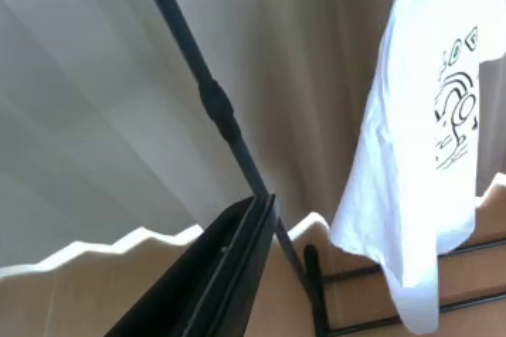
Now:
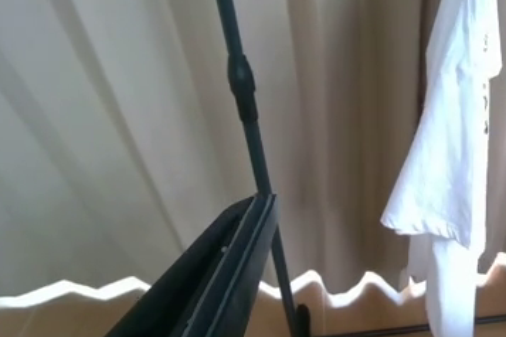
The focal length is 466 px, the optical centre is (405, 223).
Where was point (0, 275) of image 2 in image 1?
[15, 247]
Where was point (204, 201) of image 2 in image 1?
[197, 167]
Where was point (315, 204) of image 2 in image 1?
[308, 159]
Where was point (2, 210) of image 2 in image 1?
out of view
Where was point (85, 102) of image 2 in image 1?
[53, 93]
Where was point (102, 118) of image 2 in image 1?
[75, 106]
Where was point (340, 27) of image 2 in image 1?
out of view
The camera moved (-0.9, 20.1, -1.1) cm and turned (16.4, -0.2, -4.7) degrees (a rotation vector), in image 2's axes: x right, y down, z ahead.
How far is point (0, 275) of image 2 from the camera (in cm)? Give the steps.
In image 1: (15, 247)
Lens distortion: small
Without the rotation = (15, 247) rotated by (-16.4, 0.2, 4.7) degrees = (-7, 352)
Shift in y = 352 - 275 = 77 px
Pixels from centre = 352 - 223 = 129 px
Depth = (focal length × move down - pixels from centre × move ahead) / shift = (466 × 20.1 - 129 × (-1.1)) / 77 = (9366.6 - (-141.9)) / 77 = 9508.5 / 77 = 123.5 cm
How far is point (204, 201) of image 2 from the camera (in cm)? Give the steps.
In image 1: (197, 167)
Lens distortion: small
Without the rotation = (197, 167) rotated by (-16.4, 0.2, 4.7) degrees = (198, 284)
Shift in y = 284 - 201 = 83 px
Pixels from centre = 284 - 223 = 61 px
Depth = (focal length × move down - pixels from centre × move ahead) / shift = (466 × 20.1 - 61 × (-1.1)) / 83 = (9366.6 - (-67.1)) / 83 = 9433.7 / 83 = 113.7 cm
